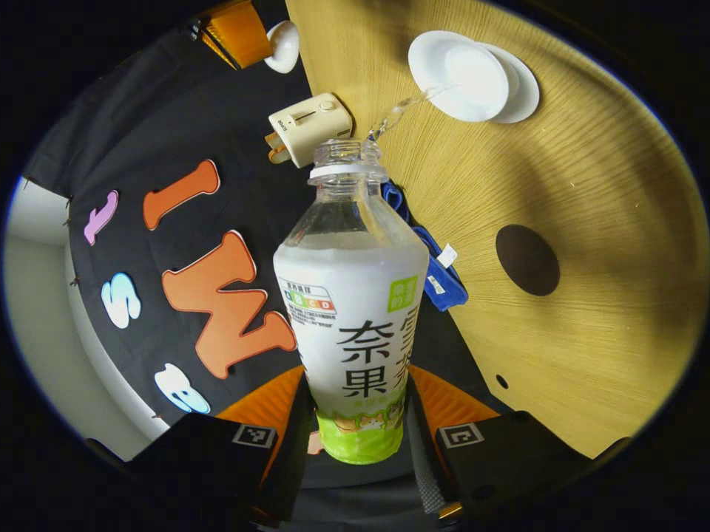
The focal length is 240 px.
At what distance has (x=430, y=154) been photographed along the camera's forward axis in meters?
0.274

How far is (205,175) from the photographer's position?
17.99 inches

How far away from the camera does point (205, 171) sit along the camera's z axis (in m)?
0.454

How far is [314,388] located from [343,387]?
1.9 centimetres

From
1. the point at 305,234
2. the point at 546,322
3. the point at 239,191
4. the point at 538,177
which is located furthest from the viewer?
the point at 239,191

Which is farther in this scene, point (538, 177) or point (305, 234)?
point (538, 177)

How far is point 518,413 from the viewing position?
60 millimetres

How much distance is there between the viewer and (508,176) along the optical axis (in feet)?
0.571

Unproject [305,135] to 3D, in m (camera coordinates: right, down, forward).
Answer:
(-0.095, -0.288, 0.387)

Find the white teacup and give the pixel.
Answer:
(474, 78)

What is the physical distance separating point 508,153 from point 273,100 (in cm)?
60.6

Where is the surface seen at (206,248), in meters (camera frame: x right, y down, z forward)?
(-0.366, -0.050, 0.502)

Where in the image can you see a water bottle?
(351, 311)

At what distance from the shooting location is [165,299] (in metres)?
0.494

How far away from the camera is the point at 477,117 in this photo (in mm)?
102

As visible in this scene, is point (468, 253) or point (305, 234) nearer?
point (305, 234)

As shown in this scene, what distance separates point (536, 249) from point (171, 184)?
0.722 meters

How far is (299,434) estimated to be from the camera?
72 mm

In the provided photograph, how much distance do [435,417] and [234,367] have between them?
2.272 ft
